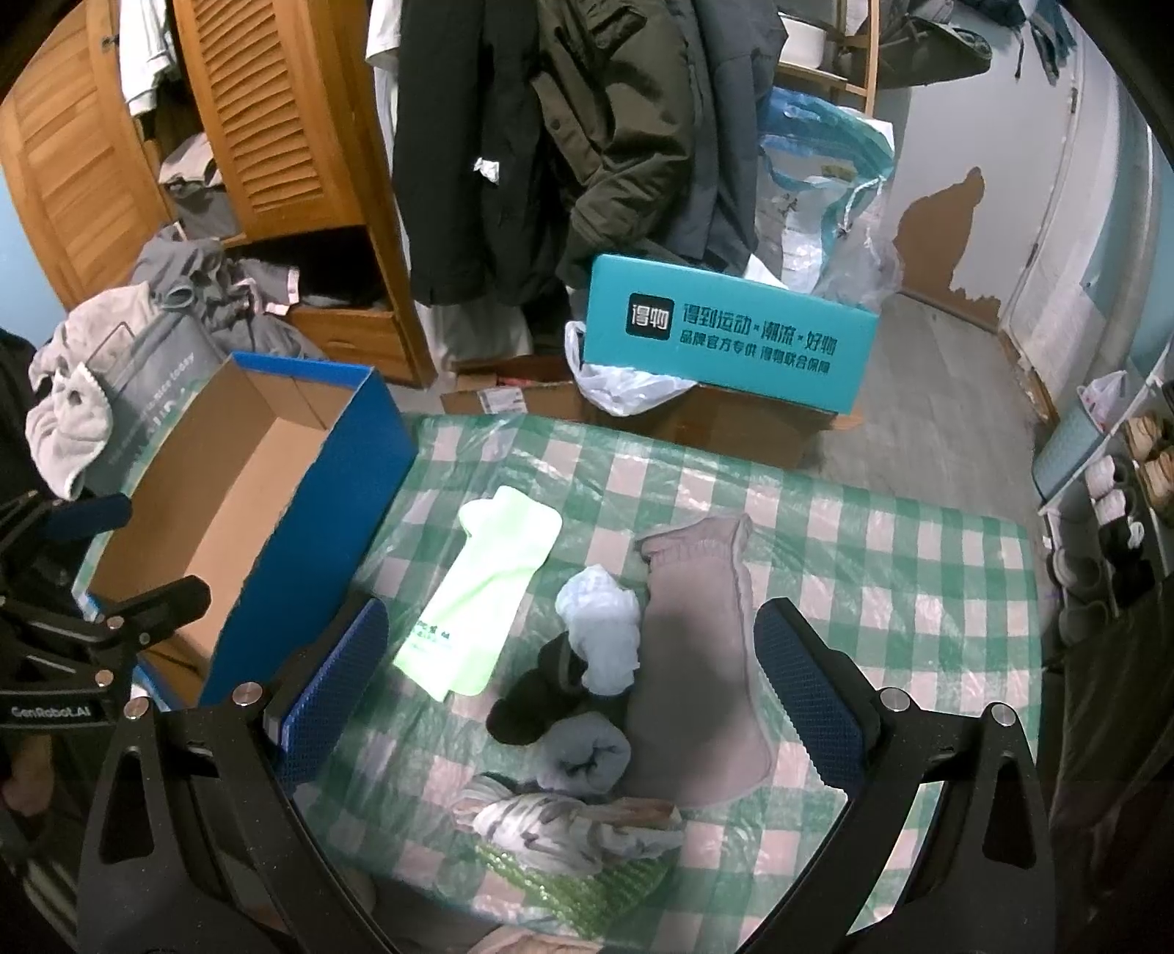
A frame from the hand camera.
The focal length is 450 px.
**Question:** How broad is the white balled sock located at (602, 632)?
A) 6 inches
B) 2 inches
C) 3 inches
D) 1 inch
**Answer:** B) 2 inches

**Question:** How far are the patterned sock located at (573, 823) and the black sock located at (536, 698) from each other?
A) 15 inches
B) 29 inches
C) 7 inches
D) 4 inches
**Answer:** D) 4 inches

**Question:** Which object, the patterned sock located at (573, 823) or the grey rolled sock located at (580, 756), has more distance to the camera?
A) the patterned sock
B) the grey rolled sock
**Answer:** B) the grey rolled sock

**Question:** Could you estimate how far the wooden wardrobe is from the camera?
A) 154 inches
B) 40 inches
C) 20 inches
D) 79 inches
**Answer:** C) 20 inches

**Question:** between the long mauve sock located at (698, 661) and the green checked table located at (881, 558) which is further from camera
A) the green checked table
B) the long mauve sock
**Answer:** A) the green checked table

